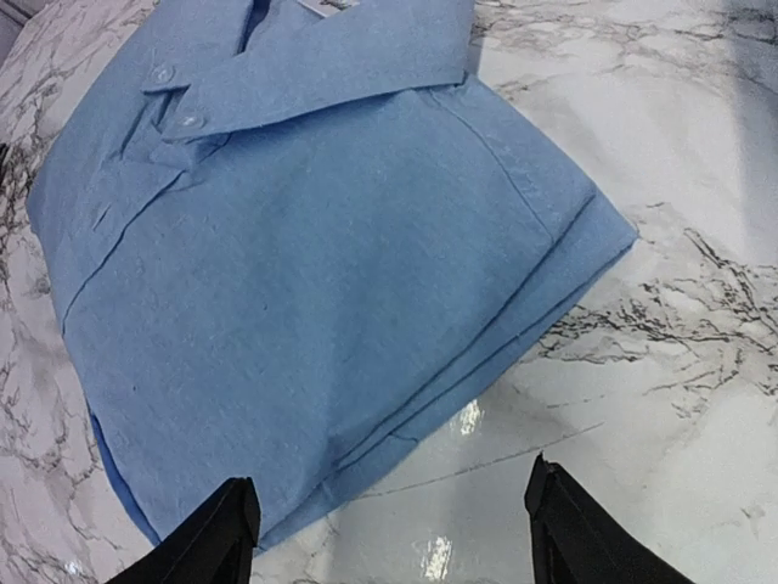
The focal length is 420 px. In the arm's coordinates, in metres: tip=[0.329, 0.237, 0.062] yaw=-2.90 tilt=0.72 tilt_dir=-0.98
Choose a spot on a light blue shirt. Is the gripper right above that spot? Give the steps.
Light blue shirt: pixel (309, 236)
Going straight down, the gripper lands at: (424, 460)
Gap right in the image ≈ -0.031 m
Gap up in the image ≈ 0.078 m
Image right, in the arm's axes = (cos(yaw), sin(yaw)) = (cos(-2.90), sin(-2.90)) = (-0.971, -0.239)
Image up, in the arm's axes = (-sin(yaw), cos(yaw)) = (0.239, -0.971)
Move = gap right · image right + gap up · image up = -0.031 · (-0.971, -0.239) + 0.078 · (0.239, -0.971) = (0.049, -0.068) m
Target = tip + move = (0.329, 0.237) + (0.049, -0.068) = (0.378, 0.169) m
Distance to move = √(0.049² + (-0.068)²) = 0.084 m
Lined up (within 0.02 m)? 0.084 ≥ 0.02, so no
